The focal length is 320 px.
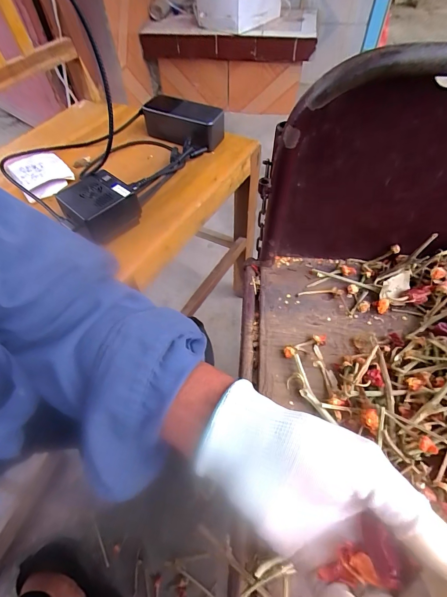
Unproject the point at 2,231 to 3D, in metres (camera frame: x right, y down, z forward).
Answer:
(-0.169, -0.051, 0.244)

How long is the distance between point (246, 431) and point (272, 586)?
135mm

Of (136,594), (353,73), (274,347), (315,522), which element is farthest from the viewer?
(136,594)

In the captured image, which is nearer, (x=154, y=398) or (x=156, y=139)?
(x=154, y=398)

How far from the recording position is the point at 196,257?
3.068ft

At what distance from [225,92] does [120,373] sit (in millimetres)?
1386

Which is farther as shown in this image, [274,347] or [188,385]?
[274,347]

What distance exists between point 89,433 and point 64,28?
66.7 cm

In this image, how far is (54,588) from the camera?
46.7 cm

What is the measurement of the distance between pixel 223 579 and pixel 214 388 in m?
0.526

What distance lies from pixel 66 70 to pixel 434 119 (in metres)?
0.652

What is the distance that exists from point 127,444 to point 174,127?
0.481 metres

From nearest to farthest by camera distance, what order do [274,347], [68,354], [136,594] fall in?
[68,354]
[274,347]
[136,594]

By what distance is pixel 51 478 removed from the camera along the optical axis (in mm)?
596

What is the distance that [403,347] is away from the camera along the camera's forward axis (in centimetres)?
32.3

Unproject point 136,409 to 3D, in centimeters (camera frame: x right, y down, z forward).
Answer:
(-6.2, 8.0, 22.9)

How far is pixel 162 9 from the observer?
1241 millimetres

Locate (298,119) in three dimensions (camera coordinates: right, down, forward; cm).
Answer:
(5.9, -14.0, 25.0)

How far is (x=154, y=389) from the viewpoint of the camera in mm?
227

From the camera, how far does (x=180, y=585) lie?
542 mm

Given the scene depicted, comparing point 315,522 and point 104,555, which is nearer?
point 315,522

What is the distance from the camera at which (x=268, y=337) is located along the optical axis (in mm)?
342

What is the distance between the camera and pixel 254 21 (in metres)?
1.157
